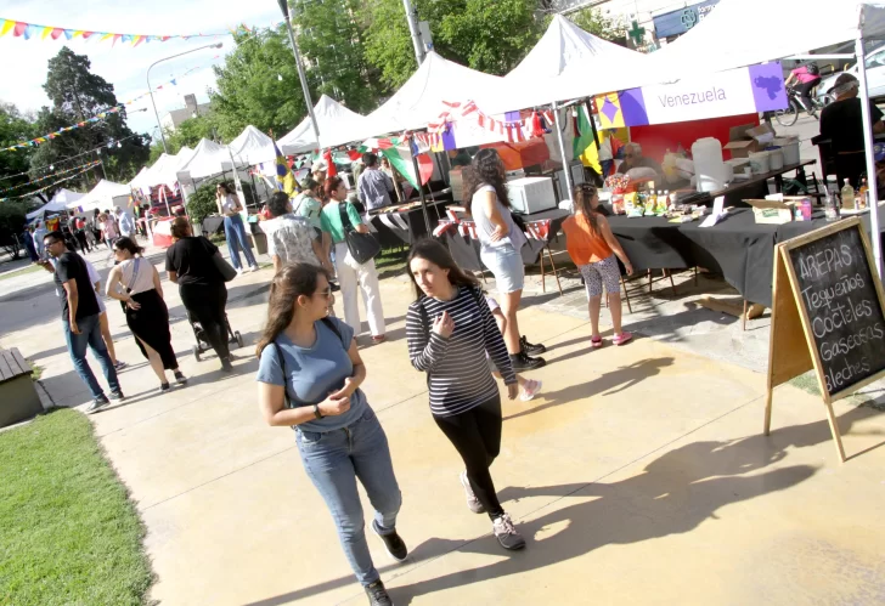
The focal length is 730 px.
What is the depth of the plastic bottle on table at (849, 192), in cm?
547.3
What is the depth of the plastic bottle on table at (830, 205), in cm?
545.3
